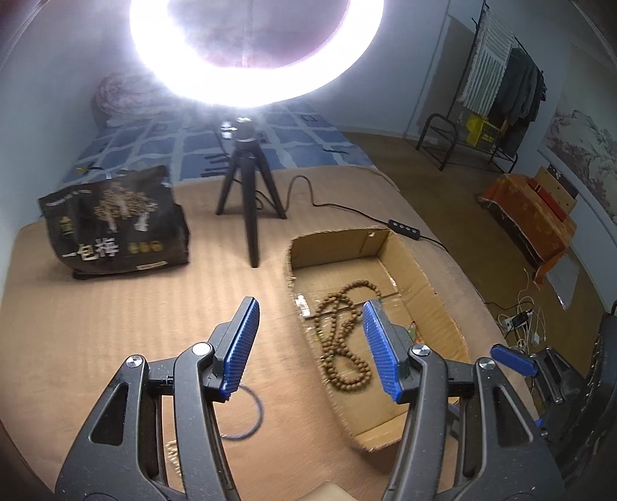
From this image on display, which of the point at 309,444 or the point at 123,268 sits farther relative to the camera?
the point at 123,268

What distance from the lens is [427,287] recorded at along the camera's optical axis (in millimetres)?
287

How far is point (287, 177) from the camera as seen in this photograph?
50.7 centimetres

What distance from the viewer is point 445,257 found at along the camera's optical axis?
420 millimetres

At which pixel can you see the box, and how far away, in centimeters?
[417,272], 30.2 centimeters

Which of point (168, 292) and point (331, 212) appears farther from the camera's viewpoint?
point (331, 212)

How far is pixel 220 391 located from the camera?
2.41 inches

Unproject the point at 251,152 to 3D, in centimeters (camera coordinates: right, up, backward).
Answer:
(-7.2, 11.3, -27.6)

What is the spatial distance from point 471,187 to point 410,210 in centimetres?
145.9

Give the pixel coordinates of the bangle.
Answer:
[246,412]

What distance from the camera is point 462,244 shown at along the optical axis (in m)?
1.00

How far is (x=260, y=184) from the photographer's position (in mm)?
478

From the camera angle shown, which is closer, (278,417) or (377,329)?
(377,329)

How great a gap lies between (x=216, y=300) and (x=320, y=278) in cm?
14.6

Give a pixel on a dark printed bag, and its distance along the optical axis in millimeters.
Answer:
(115, 227), 239 millimeters

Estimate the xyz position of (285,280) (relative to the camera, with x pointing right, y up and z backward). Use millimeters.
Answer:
(-33, -53, -330)

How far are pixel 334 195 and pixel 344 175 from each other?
0.10 m

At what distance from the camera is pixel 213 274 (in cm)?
31.5

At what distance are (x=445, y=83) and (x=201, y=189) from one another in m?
2.24

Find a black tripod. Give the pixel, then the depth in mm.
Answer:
(248,192), 296 mm

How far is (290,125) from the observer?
777 mm
